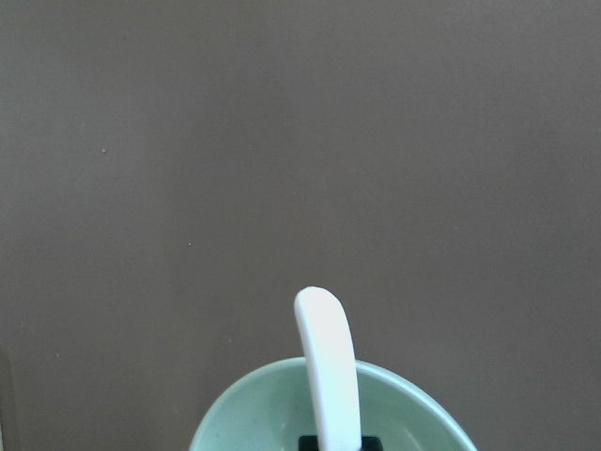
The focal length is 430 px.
### Is it more than 200 mm from the camera to the spot at pixel (57, 177)? Reply YES or NO.
YES

### The spot at pixel (57, 177) is how far from the spot at pixel (211, 397)?
193 mm

### Of the spot at pixel (325, 268) and the spot at pixel (76, 393), which is a longer way from the camera?
the spot at pixel (76, 393)

